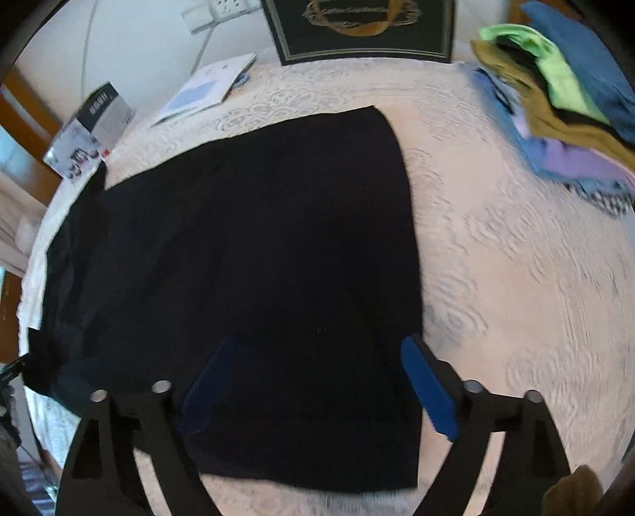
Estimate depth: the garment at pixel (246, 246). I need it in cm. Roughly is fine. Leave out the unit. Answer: 18
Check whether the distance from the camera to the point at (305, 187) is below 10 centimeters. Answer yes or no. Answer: No.
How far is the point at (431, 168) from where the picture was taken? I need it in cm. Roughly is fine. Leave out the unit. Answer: 18
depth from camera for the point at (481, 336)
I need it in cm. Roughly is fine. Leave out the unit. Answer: 13
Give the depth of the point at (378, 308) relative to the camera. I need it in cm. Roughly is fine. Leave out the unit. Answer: 15
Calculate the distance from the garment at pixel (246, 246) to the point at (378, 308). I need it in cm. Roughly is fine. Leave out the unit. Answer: 10
